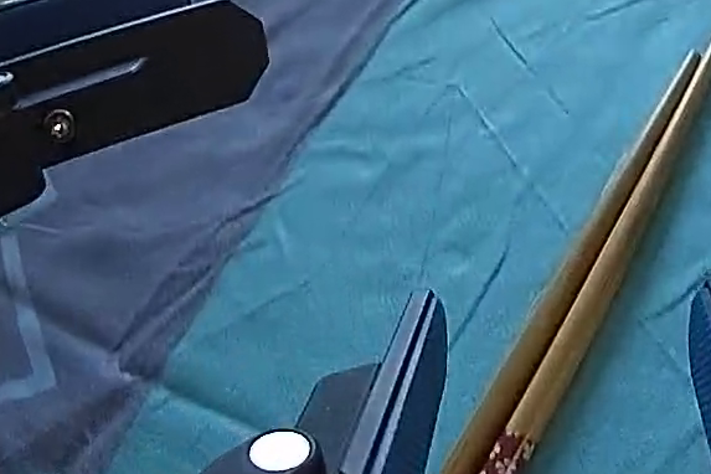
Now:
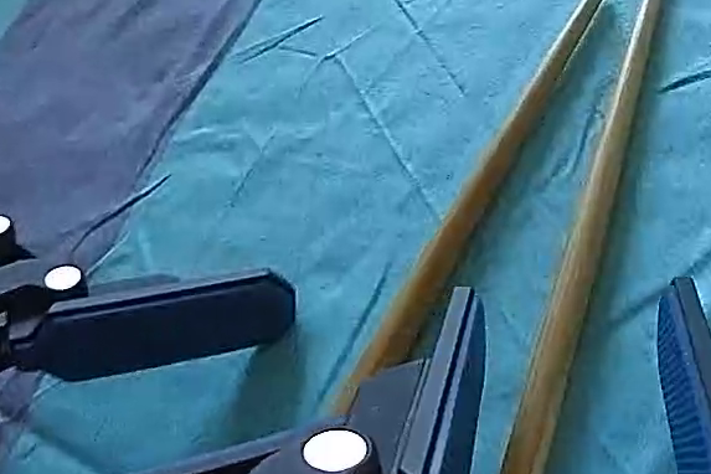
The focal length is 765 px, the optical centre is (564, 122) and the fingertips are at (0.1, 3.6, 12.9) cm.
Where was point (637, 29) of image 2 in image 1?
[708, 67]
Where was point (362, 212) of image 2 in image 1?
[483, 205]
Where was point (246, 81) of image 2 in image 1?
[372, 104]
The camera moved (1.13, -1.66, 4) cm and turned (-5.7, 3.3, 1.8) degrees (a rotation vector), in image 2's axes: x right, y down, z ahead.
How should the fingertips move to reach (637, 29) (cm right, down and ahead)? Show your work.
Same point in image 1: (708, 67)
Lens distortion: small
Corrected for the turn = (708, 67) rotated by (5.7, -3.3, -1.8) degrees = (661, -13)
Disparity in y = -13 − 29 = -42 px
Pixels from centre = -13 − 122 = -135 px
Depth = (focal length × move down − pixels from centre × move ahead) / disparity = (765 × (-1.66) − (-135) × 4) / (-42) = (-1269.9 − (-540)) / (-42) = -729.9 / (-42) = 17.4 cm
Right of the camera = (x − centre x) × depth / focal length = (637 − 564) × 17.4 / 765 = 1.7 cm
Down from the camera = (y − centre y) × depth / focal length = (29 − 122) × 17.4 / 765 = -2.1 cm
From the fingertips = (right, down, depth) − fingertips = (1.7, -2.1, 17.4) − (0.1, 3.6, 12.9) = (1.6, -5.7, 4.5) cm
Between the fingers? no
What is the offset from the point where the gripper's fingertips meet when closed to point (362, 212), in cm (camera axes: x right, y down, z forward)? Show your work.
Same point in image 1: (483, 205)
Lens distortion: small
Corrected for the turn = (483, 205) rotated by (5.7, -3.3, -1.8) degrees = (440, 132)
Disparity in y = 132 − 212 = -80 px
Pixels from centre = 132 − 122 = 10 px
Depth = (focal length × move down − pixels from centre × move ahead) / disparity = (765 × (-1.66) − 10 × 4) / (-80) = (-1269.9 − 40) / (-80) = -1309.9 / (-80) = 16.4 cm
Right of the camera = (x − centre x) × depth / focal length = (362 − 564) × 16.4 / 765 = -4.3 cm
Down from the camera = (y − centre y) × depth / focal length = (212 − 122) × 16.4 / 765 = 1.9 cm
From the fingertips = (right, down, depth) − fingertips = (-4.3, 1.9, 16.4) − (0.1, 3.6, 12.9) = (-4.4, -1.7, 3.5) cm
Between the fingers? no
